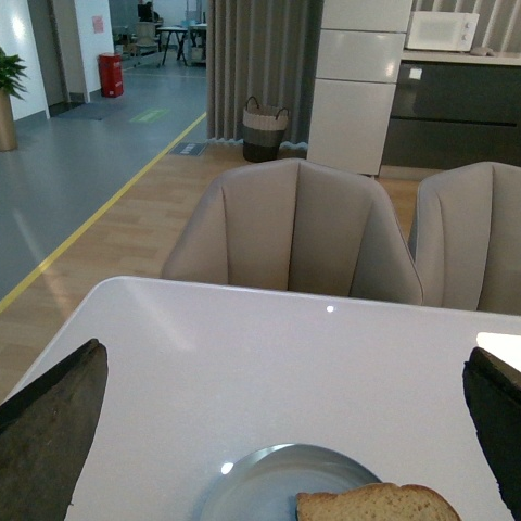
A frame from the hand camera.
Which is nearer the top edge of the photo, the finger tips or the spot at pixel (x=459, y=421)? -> the finger tips
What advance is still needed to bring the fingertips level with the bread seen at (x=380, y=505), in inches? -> 5.8 in
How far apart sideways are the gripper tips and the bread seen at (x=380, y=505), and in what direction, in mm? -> 113 mm to the right
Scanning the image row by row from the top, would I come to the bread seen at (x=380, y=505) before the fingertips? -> no
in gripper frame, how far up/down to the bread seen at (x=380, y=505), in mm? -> 307 mm down
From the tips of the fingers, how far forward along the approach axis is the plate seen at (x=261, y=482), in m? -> 0.190 m
